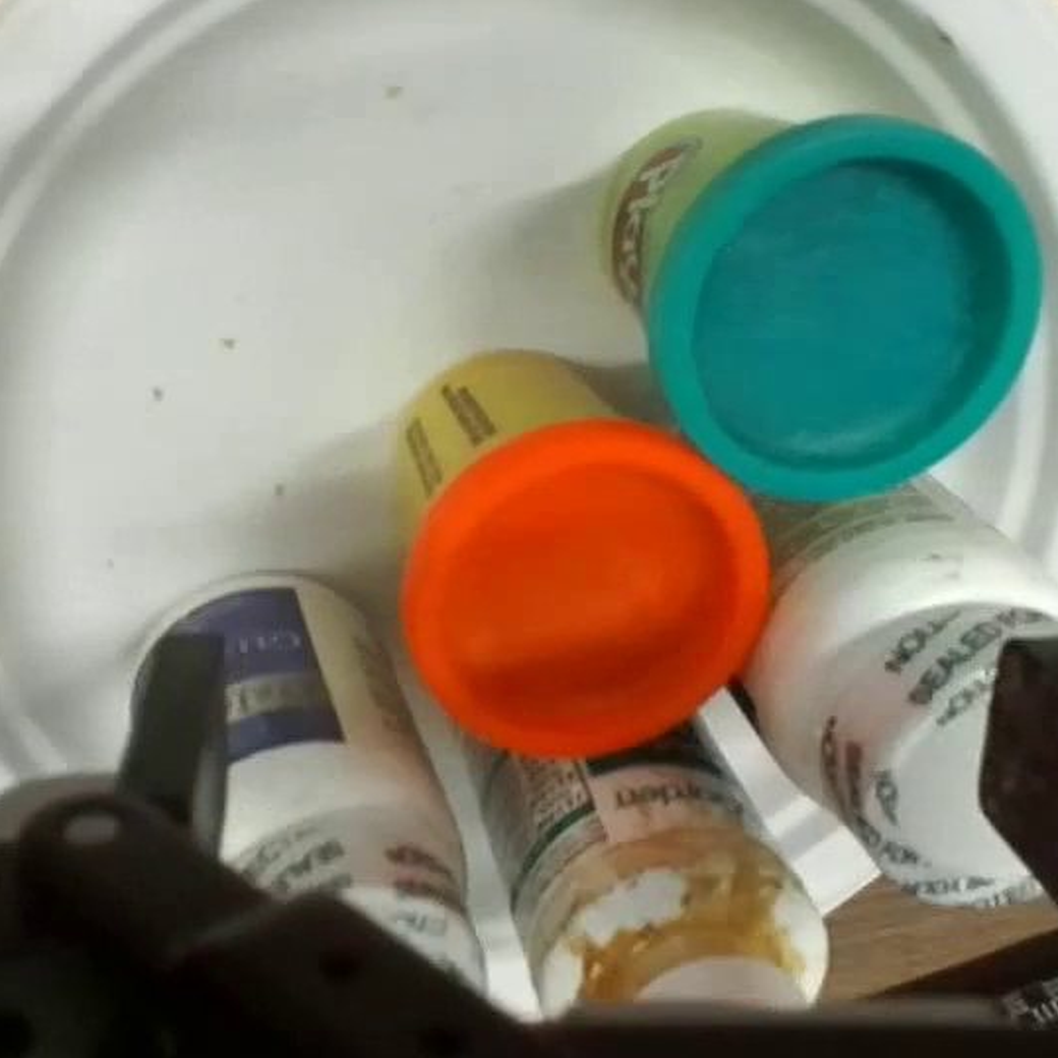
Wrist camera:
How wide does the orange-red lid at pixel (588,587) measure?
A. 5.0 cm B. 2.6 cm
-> A
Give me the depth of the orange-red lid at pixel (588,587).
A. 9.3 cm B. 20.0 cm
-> B
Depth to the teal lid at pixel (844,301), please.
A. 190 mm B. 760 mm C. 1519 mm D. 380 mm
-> A
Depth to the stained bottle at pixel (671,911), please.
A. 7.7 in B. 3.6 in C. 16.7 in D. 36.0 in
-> A
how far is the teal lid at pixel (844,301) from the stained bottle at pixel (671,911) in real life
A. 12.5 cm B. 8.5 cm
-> B
